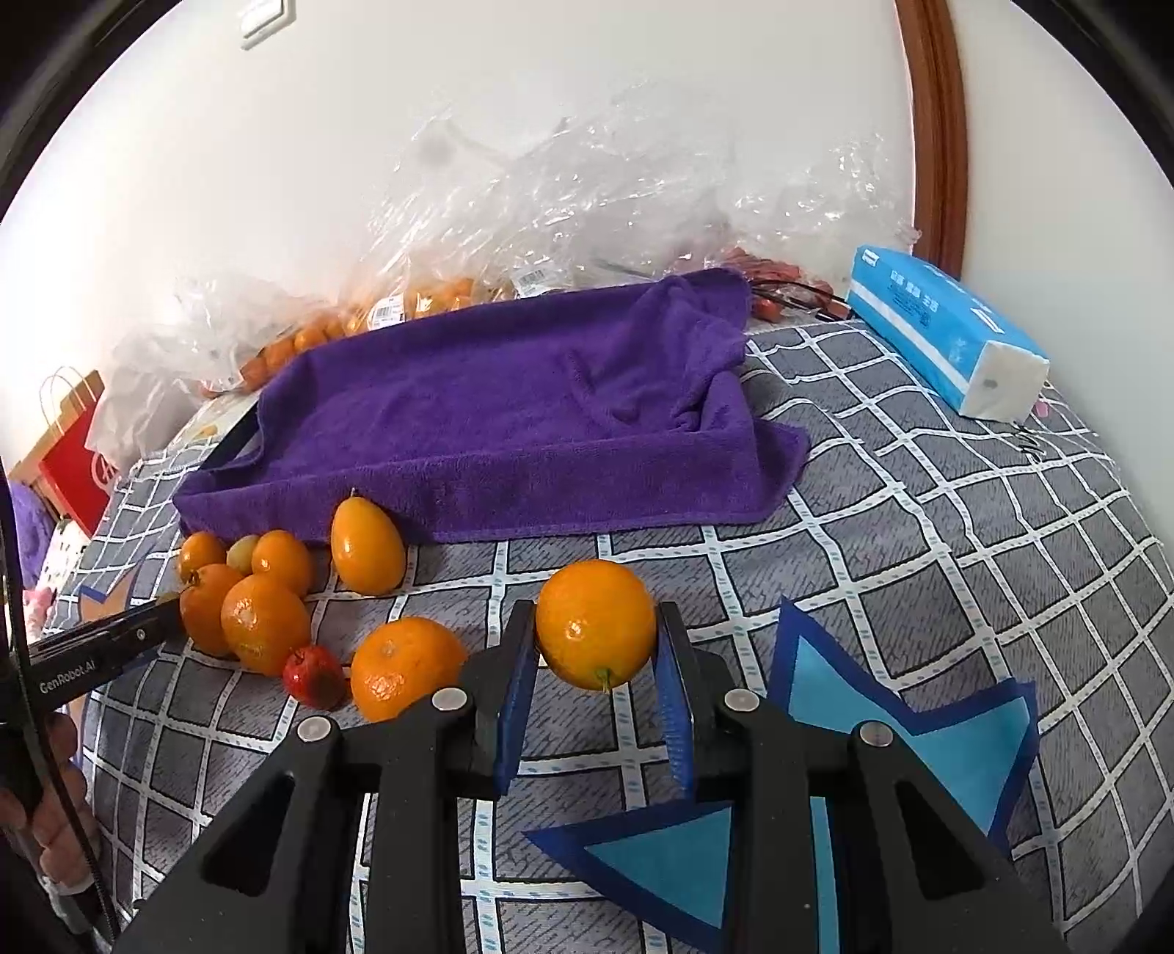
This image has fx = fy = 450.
**Question:** Say someone nudges the grey checked cover near (902, 571) straight away from the middle of the picture. Would it slide right or left?
**Answer:** right

**Question:** If the arm picks up the small red fruit near (312, 674) and sets it down on the blue tissue pack near (972, 356), is its sideways motion in the image leftward?
**Answer:** no

**Question:** If I'm looking into the lens and want the small red fruit near (312, 674) moved next to the glossy orange citrus near (596, 614), do I move it to my left or right?
**Answer:** left

